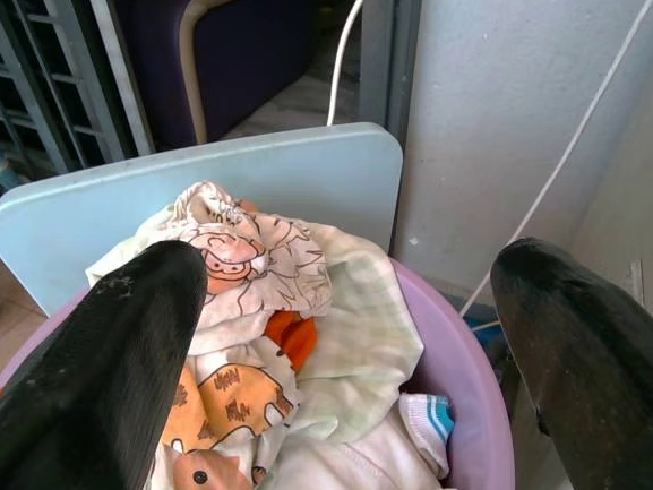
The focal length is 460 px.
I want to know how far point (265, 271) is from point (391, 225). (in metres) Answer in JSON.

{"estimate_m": 0.241}

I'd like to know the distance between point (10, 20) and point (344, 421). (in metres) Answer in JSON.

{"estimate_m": 1.264}

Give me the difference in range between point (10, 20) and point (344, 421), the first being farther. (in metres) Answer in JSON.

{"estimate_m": 0.758}

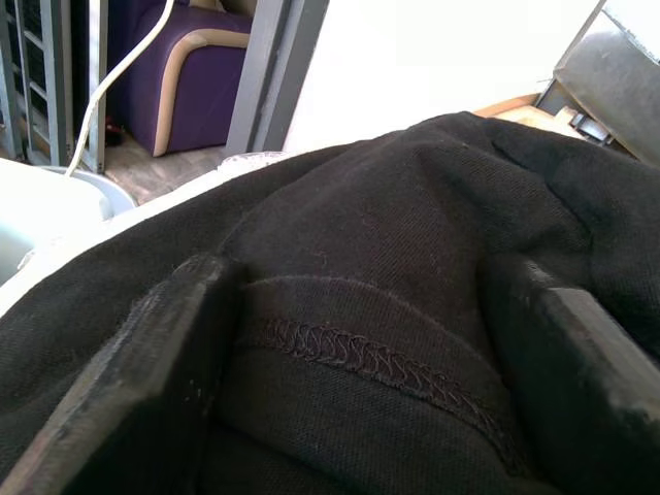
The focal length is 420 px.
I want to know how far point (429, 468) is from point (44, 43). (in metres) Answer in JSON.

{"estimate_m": 1.421}

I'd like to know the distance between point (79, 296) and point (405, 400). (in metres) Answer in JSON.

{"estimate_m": 0.080}

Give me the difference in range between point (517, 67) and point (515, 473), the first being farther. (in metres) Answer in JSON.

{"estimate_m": 0.452}

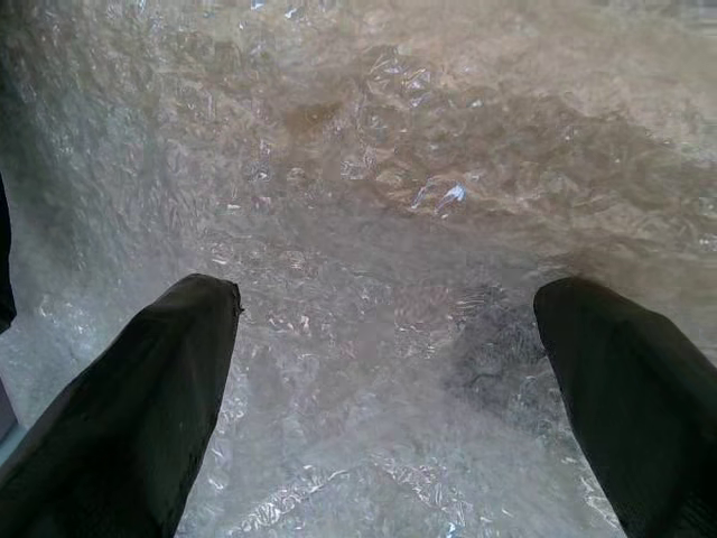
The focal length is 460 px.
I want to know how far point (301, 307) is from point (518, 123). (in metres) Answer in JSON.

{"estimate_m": 0.075}

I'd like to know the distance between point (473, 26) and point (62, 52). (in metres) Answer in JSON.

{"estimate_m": 0.125}

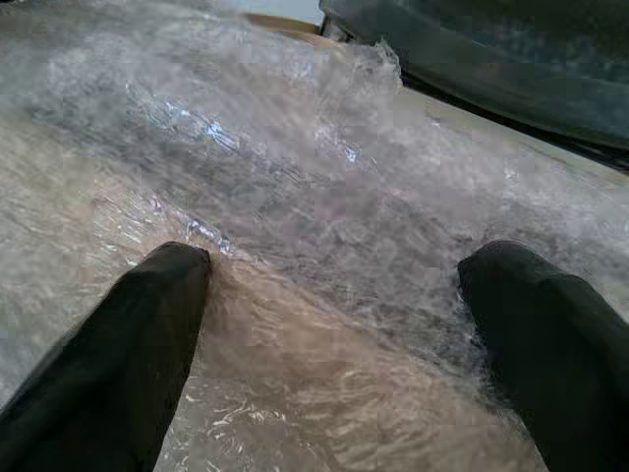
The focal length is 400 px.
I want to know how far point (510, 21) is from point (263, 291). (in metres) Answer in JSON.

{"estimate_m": 0.431}

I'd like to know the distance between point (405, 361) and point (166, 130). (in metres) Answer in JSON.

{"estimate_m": 0.096}

